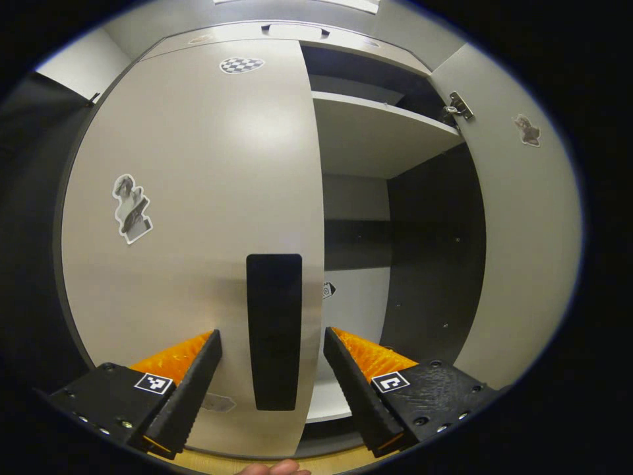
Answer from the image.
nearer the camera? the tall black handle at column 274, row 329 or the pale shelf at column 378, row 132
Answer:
the tall black handle
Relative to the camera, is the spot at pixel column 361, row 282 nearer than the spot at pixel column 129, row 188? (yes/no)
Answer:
no
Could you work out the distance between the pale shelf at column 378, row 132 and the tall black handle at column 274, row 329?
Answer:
around 23.5 cm
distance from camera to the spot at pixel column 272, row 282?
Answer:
around 11.8 cm
